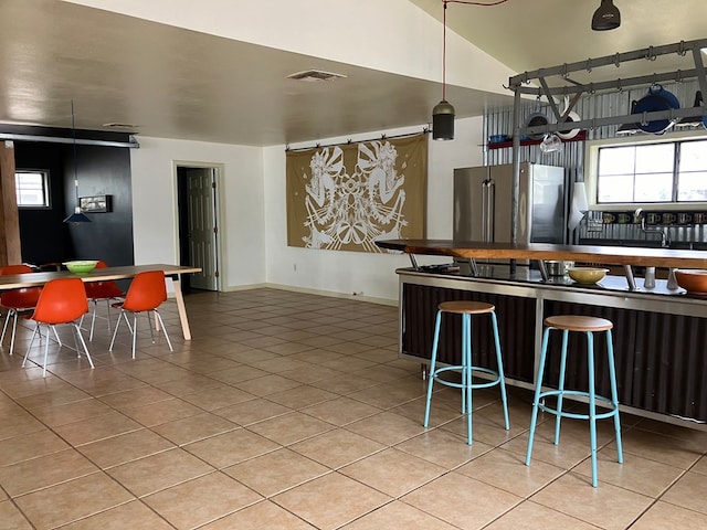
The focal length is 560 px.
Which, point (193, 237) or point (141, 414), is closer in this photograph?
point (141, 414)

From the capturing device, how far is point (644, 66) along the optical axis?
506cm

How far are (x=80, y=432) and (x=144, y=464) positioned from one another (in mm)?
729

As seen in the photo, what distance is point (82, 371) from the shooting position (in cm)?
486

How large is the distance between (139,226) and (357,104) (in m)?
4.28

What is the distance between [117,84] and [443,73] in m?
2.93

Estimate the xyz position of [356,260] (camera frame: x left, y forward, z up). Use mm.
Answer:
(-42, 8586, 76)

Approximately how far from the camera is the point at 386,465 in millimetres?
2984

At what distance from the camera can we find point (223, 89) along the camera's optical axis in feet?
17.6

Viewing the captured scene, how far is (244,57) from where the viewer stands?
4.25 meters

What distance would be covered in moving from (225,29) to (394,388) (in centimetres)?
281

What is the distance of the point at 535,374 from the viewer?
3691 mm

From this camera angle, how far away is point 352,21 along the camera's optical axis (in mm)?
4383

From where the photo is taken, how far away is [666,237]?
5.43m

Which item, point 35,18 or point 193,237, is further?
point 193,237

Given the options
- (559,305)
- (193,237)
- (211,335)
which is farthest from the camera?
(193,237)

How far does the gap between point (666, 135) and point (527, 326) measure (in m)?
3.12

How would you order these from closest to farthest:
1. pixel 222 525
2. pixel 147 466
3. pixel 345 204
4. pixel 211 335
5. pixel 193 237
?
pixel 222 525, pixel 147 466, pixel 211 335, pixel 345 204, pixel 193 237

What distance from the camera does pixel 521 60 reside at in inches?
207

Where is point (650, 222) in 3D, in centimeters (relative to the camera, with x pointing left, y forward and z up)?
(-290, 551, 42)

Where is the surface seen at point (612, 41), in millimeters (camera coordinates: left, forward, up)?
(-2133, 4648, 1842)

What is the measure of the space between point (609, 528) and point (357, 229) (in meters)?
6.35
